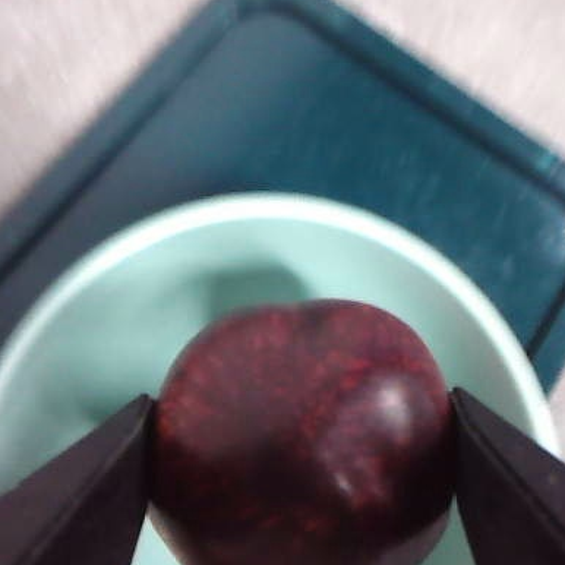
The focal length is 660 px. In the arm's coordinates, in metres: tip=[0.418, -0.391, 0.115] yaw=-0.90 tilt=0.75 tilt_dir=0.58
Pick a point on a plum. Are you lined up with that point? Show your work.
Plum: at (305, 463)
Where the gripper would land if it went straight down: (309, 411)
Gap right in the image ≈ -0.003 m
Gap up in the image ≈ -0.012 m
Image right, in the arm's axes = (cos(yaw), sin(yaw)) = (cos(-0.90), sin(-0.90)) = (0.622, -0.783)
Image up, in the arm's axes = (-sin(yaw), cos(yaw)) = (0.783, 0.622)
Move = gap right × image right + gap up × image up = -0.003 × (0.622, -0.783) + (-0.012) × (0.783, 0.622) = (-0.011, -0.005) m
New position = tip + move = (0.418, -0.391) + (-0.011, -0.005) = (0.407, -0.396) m
Distance to move = √((-0.011)² + (-0.005)²) = 0.012 m
Lined up (within 0.02 m)? 0.012 < 0.02, so yes
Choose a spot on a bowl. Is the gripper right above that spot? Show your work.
Bowl: at (117, 309)
Where the gripper would land if it went straight down: (309, 411)
Gap right in the image ≈ -0.042 m
Gap up in the image ≈ 0.027 m
Image right, in the arm's axes = (cos(yaw), sin(yaw)) = (cos(-0.90), sin(-0.90)) = (0.622, -0.783)
Image up, in the arm's axes = (-sin(yaw), cos(yaw)) = (0.783, 0.622)
Move = gap right × image right + gap up × image up = -0.042 × (0.622, -0.783) + 0.027 × (0.783, 0.622) = (-0.005, 0.050) m
New position = tip + move = (0.418, -0.391) + (-0.005, 0.050) = (0.413, -0.341) m
Distance to move = √((-0.005)² + 0.050²) = 0.050 m
Lined up (within 0.02 m)? 0.050 ≥ 0.02, so no
